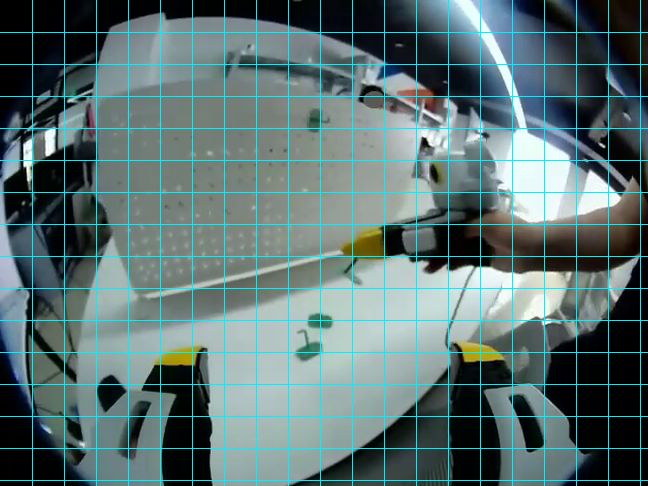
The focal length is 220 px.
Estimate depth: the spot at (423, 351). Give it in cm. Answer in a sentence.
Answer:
It's about 33.5 cm away.
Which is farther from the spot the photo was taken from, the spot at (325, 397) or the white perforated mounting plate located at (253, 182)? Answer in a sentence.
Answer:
It's the white perforated mounting plate located at (253, 182).
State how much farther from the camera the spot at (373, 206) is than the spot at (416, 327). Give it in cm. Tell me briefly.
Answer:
Roughly 16.2 cm.
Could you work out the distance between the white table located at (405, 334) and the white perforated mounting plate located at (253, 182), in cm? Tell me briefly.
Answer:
About 38.9 cm.
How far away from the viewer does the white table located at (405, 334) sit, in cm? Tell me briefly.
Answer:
36.8 cm or so.
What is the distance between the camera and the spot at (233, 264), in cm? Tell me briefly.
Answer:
Estimated at 40.0 cm.
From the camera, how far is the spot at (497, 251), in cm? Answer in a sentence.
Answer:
It's about 19.0 cm away.
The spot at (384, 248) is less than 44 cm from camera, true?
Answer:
yes
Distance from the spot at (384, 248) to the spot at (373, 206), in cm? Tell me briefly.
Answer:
Estimated: 36.0 cm.
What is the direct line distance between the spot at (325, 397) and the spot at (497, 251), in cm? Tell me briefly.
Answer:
~29.2 cm
